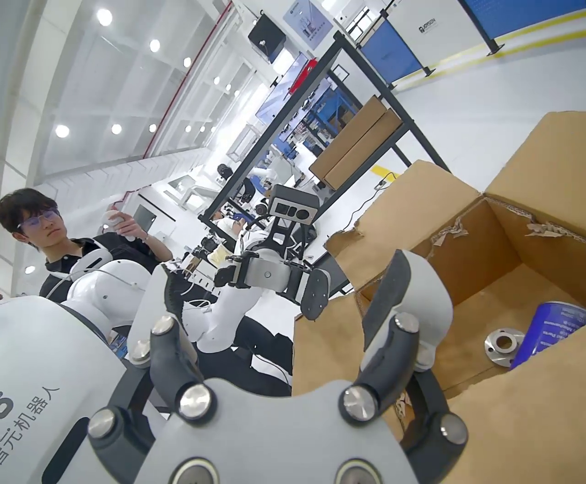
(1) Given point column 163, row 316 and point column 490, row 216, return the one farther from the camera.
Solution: Point column 490, row 216 is further.
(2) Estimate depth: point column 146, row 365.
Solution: Its depth is about 74 mm.
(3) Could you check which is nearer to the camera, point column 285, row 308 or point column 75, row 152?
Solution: Point column 285, row 308 is nearer.
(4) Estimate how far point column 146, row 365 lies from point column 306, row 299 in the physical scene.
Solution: Close to 201 mm.
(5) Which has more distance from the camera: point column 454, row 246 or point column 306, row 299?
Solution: Point column 454, row 246 is the more distant one.
